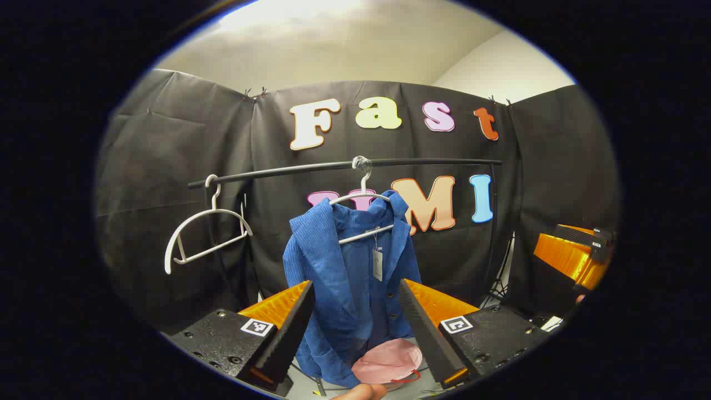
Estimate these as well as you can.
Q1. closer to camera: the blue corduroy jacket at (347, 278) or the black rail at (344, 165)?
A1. The blue corduroy jacket.

